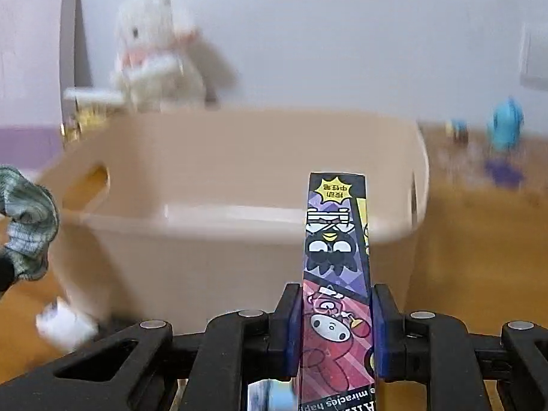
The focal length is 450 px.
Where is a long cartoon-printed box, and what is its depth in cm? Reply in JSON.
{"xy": [335, 341], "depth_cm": 11.7}
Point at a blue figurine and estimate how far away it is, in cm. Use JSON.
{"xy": [508, 117], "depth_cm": 60.4}
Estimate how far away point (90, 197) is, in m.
0.512
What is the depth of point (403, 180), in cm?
39.6
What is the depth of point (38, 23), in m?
0.672
